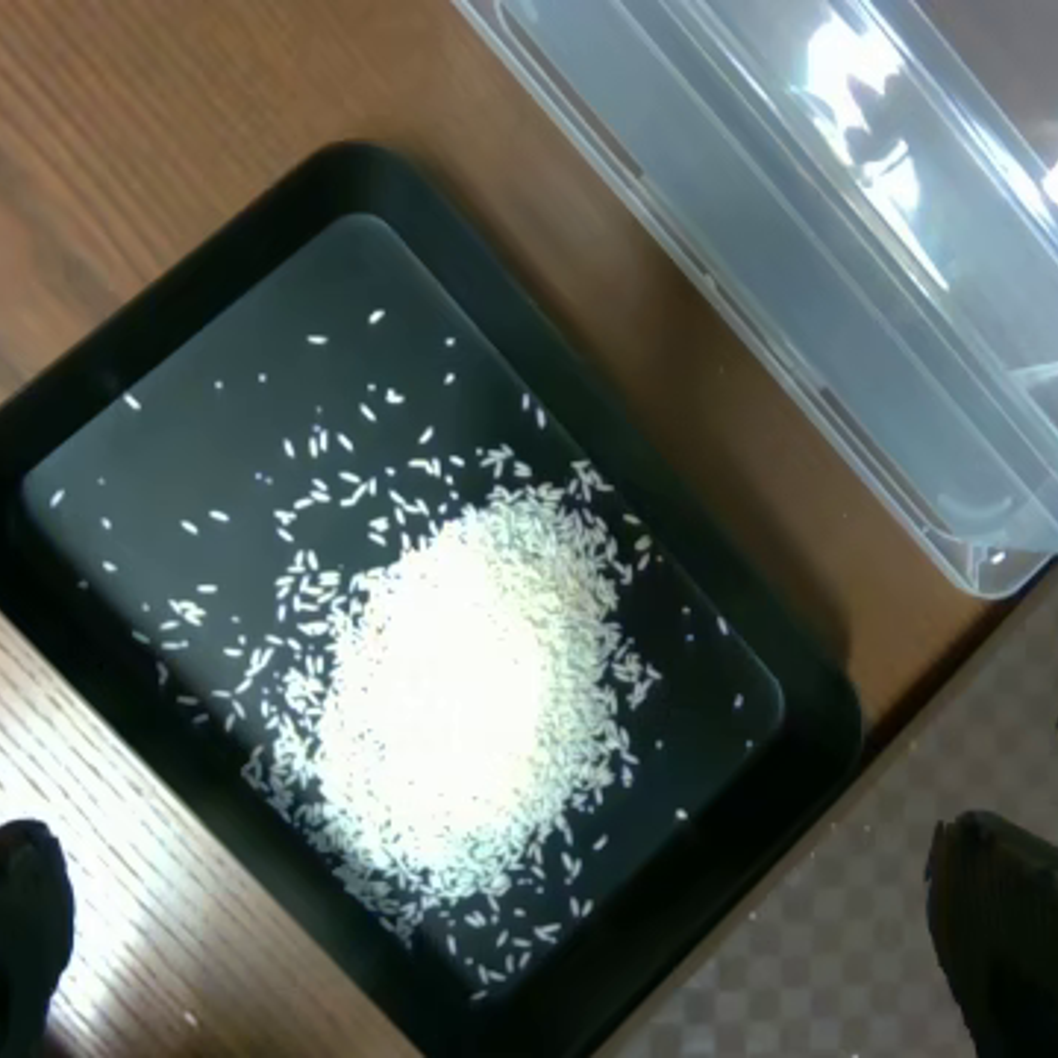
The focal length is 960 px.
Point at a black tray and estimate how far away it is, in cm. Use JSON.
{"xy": [148, 430], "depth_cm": 32.7}
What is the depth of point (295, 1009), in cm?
33.2
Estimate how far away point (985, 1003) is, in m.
0.09
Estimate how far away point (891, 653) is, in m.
0.37
